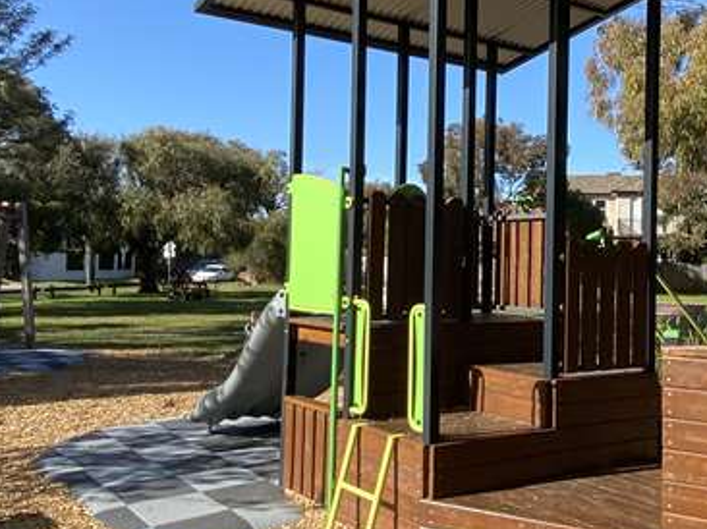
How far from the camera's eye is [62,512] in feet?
18.0

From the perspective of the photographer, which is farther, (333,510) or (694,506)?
(333,510)

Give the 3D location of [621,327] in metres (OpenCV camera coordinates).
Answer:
(1.63, 0.38, 4.90)

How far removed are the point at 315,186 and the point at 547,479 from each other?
86.5 inches

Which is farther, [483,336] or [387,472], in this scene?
[483,336]

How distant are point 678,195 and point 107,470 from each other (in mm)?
30877

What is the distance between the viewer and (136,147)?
4174 cm

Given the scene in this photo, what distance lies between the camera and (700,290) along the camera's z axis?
3798 cm

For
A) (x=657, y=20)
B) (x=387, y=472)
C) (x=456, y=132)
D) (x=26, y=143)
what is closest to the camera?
(x=387, y=472)

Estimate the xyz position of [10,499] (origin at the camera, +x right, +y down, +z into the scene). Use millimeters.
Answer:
(-2166, 1505, 5871)

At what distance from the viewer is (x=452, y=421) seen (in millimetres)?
4814

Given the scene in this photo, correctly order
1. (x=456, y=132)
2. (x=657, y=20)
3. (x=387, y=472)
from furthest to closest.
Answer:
(x=456, y=132)
(x=657, y=20)
(x=387, y=472)

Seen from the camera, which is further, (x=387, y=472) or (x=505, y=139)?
(x=505, y=139)

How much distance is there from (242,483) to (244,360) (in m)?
1.73

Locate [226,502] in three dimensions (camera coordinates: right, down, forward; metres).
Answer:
(-0.77, 1.50, 5.53)

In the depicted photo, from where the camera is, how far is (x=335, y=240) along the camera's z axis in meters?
5.03

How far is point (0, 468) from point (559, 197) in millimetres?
4736

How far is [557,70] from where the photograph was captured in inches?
182

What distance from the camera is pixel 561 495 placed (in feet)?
13.6

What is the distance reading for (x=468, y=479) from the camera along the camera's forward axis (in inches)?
165

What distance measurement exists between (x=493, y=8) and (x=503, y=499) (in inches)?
168

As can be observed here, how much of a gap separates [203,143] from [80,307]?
17.7m

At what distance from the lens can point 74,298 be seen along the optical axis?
34021 mm
